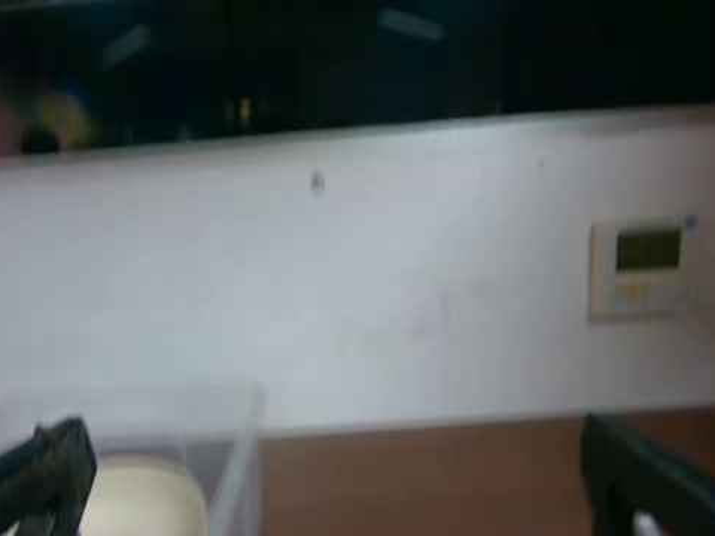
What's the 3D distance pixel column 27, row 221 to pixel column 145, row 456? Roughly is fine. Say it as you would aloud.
Thirteen inches.
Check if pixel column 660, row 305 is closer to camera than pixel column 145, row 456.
No.
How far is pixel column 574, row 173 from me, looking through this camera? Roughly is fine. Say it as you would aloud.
Twenty-four inches.
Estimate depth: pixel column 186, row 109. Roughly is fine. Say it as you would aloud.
Twenty-three inches.
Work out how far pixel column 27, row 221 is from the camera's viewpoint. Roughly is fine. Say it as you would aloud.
Twenty-three inches.
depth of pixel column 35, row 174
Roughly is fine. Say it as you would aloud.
Twenty-three inches.
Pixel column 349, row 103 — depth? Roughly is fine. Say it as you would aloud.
Twenty-three inches.
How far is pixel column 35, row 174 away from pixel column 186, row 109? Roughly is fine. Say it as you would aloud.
Eight inches.
